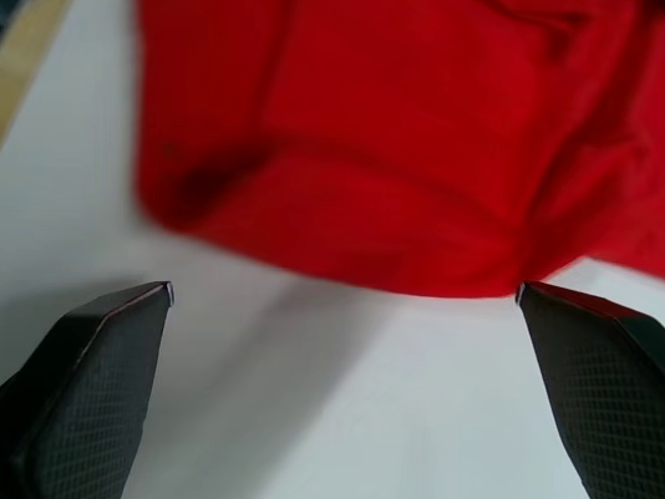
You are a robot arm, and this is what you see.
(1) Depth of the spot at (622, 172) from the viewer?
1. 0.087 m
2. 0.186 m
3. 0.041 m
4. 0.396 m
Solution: 2. 0.186 m
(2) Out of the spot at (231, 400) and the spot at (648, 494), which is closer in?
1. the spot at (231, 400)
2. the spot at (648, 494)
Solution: 2. the spot at (648, 494)
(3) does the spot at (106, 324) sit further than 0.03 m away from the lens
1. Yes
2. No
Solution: 1. Yes
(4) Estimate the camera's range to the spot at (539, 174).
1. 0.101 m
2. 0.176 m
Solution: 2. 0.176 m
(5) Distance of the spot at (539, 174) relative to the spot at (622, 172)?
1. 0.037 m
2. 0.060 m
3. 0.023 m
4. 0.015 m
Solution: 1. 0.037 m
